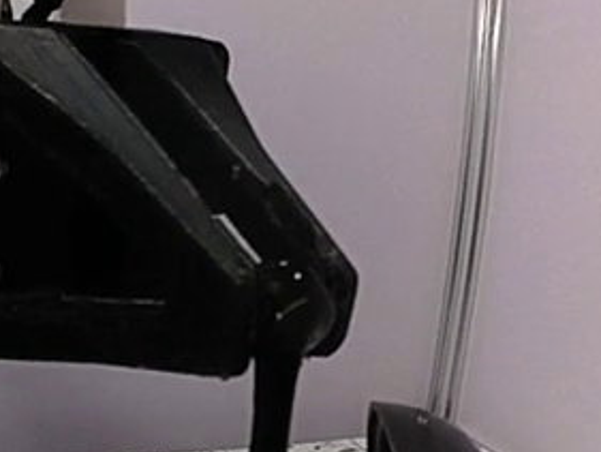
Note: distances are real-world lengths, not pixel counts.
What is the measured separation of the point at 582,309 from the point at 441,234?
0.236 meters

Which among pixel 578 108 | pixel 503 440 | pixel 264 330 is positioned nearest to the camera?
pixel 264 330

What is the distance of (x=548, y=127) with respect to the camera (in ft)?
2.752

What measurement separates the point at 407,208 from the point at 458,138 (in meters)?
0.122

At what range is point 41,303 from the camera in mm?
126

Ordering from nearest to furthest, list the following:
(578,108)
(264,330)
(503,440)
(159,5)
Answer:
(264,330) < (159,5) < (578,108) < (503,440)

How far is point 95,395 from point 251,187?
71.6 cm

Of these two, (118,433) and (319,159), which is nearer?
(118,433)

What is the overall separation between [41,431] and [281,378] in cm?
73.2

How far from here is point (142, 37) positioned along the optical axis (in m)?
0.148

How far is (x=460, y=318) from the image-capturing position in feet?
3.129

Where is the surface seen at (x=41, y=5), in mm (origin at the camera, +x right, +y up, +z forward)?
(-57, 50, 152)

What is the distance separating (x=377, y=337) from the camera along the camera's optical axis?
3.037 feet

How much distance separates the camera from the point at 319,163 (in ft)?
2.815

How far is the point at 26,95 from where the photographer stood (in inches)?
4.45

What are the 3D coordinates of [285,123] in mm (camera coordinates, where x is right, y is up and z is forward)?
(-17, 117, 830)

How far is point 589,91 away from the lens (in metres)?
0.783

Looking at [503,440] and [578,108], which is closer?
[578,108]

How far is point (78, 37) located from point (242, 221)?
0.059m

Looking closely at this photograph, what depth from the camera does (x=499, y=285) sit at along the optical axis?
89.8 centimetres

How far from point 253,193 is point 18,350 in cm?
5.3

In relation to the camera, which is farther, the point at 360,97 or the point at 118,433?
the point at 360,97

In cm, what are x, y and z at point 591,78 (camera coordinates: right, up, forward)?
(33.1, 17.4, 78.2)
